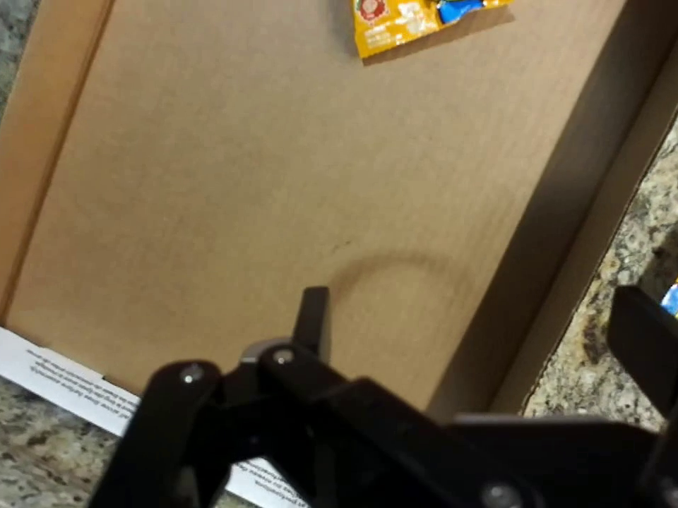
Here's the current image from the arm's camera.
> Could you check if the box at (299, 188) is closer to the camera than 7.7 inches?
No
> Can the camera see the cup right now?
No
